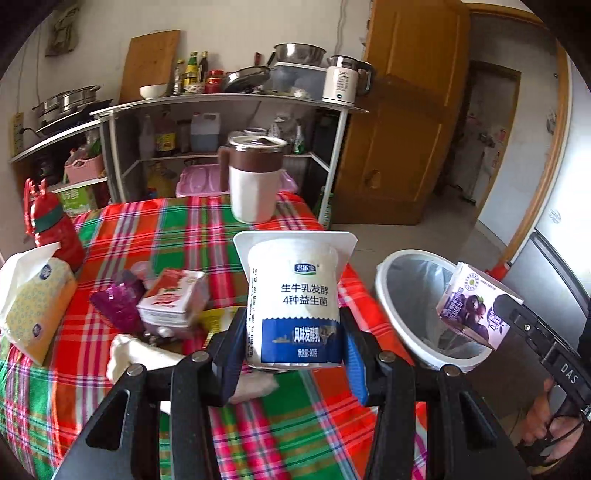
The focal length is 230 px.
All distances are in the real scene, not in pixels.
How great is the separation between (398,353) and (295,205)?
1.065 feet

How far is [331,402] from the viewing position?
0.578 ft

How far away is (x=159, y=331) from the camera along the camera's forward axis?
0.579ft

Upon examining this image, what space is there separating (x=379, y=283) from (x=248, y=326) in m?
0.254

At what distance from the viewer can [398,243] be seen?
4.451ft

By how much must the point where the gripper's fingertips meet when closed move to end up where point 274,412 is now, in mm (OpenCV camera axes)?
(-15, 104, 33)

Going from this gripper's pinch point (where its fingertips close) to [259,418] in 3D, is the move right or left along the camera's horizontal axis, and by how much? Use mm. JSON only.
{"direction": "left", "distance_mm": 28}

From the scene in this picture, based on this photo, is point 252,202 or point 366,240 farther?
point 366,240

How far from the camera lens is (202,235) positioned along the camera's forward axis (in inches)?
13.24

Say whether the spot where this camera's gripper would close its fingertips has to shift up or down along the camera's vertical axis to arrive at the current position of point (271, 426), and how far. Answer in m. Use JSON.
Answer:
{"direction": "down", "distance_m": 0.112}

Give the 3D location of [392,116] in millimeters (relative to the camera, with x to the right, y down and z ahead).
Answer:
(551, -756, 991)

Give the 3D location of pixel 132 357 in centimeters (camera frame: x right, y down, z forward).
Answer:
(-13.3, 8.7, 14.1)

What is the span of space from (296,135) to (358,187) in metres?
0.468

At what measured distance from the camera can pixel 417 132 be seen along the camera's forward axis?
1081mm

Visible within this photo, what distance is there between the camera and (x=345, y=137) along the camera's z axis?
107.3 cm

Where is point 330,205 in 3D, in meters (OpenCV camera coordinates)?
(0.205, -0.264, 1.198)

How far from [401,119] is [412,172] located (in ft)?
1.264

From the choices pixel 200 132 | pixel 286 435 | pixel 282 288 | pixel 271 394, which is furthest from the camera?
pixel 200 132

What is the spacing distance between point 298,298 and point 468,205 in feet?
11.816

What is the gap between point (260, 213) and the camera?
0.365m

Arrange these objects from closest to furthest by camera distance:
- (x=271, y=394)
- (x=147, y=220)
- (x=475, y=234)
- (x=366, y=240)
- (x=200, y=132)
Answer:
(x=271, y=394) → (x=147, y=220) → (x=200, y=132) → (x=366, y=240) → (x=475, y=234)

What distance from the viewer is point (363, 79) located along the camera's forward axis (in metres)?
0.754

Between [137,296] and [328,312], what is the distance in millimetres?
185

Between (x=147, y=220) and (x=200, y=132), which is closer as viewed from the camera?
(x=147, y=220)

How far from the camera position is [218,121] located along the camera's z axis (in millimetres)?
965

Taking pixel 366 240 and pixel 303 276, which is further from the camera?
pixel 366 240

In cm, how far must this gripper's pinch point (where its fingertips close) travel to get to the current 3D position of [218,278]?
17.0
